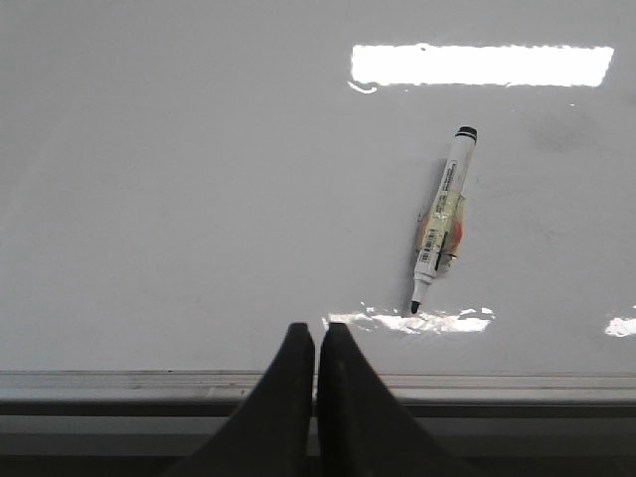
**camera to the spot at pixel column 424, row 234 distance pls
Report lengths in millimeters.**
334 mm

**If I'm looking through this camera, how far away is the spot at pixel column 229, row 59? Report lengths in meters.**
0.390 m

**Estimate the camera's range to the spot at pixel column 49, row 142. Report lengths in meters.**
0.361 m

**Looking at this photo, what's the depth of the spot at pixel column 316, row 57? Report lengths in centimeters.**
39.3 cm

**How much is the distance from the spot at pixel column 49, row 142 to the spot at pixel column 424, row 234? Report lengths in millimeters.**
278 mm

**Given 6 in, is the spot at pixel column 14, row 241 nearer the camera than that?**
No

